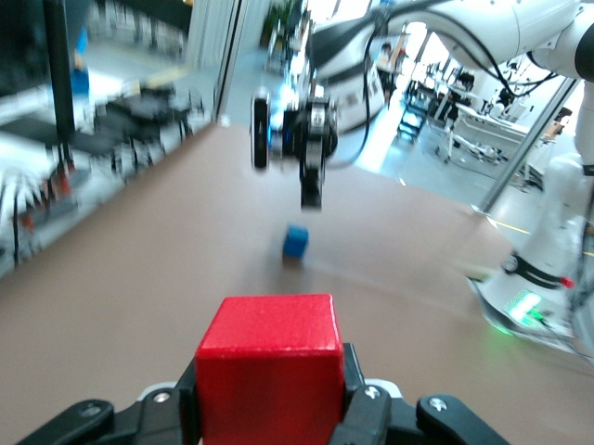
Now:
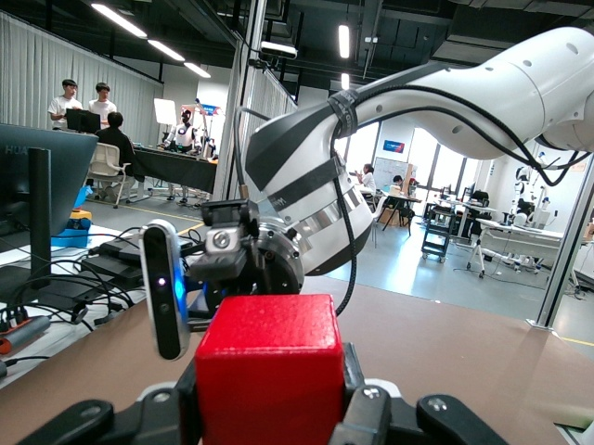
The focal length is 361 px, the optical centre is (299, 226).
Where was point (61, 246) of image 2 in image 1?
hidden
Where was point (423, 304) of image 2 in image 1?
[391, 183]
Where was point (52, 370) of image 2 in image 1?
[110, 211]
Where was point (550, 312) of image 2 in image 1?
[492, 201]
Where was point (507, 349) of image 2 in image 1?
[450, 226]
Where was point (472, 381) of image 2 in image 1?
[420, 246]
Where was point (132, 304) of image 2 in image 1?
[152, 165]
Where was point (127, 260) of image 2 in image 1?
[138, 120]
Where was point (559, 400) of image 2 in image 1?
[475, 264]
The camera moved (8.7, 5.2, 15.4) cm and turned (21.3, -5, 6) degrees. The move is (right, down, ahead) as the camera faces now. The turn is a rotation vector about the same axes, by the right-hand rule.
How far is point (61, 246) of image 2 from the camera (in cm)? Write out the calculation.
Same point in image 1: hidden, so can't triangulate
Estimated depth ≈ 116.6 cm
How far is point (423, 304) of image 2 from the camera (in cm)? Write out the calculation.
Same point in image 1: (391, 183)
Lens distortion: small
With the camera's turn undone = (391, 183) rotated by (-21.3, 5, -6) degrees = (430, 308)
Shift in x = 430 - 423 = 7 px, too small to triangulate
Estimated depth ≈ 122.6 cm
